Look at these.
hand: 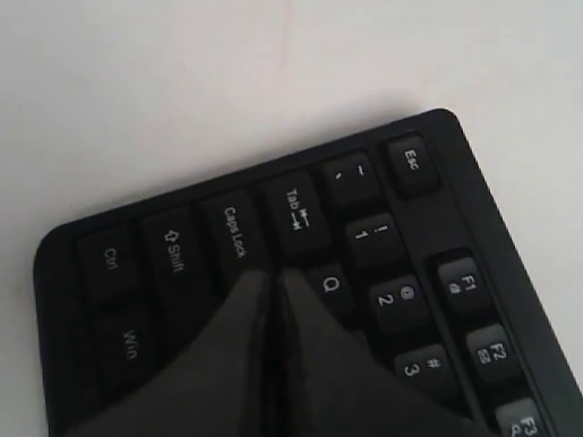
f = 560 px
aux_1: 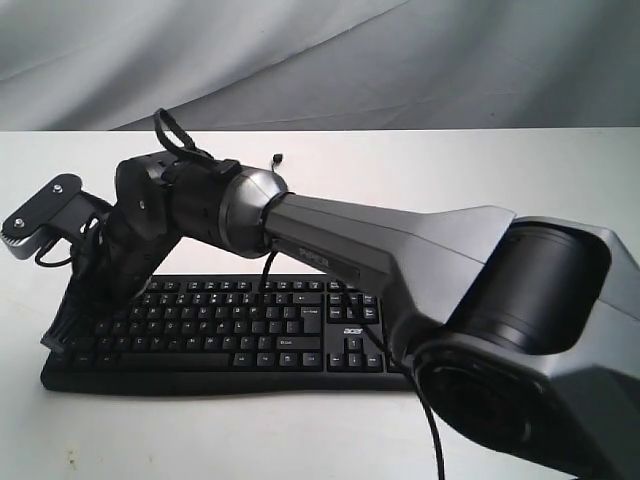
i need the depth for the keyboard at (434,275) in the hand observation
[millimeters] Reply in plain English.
Roughly 163 mm from the viewpoint.
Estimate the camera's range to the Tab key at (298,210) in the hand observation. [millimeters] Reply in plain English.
About 166 mm.
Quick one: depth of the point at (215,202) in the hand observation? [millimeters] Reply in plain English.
That's 167 mm.
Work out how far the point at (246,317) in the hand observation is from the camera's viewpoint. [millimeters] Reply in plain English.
Close to 94 mm.
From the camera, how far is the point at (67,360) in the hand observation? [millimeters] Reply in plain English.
The point at (67,360) in the hand observation sits about 161 mm away.
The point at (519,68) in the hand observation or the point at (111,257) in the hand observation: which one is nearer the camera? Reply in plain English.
The point at (111,257) in the hand observation is closer to the camera.
